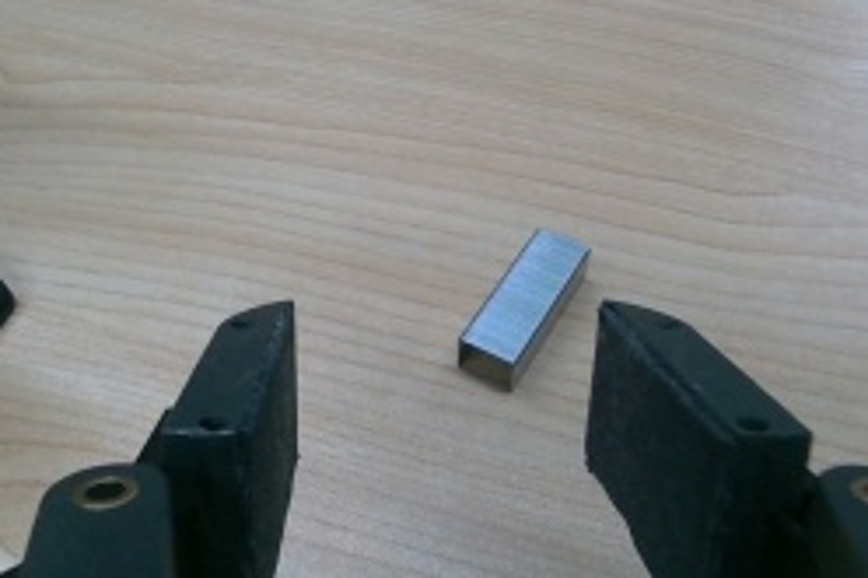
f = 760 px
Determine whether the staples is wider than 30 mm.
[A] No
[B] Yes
A

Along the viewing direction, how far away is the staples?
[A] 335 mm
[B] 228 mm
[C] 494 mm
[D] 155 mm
D

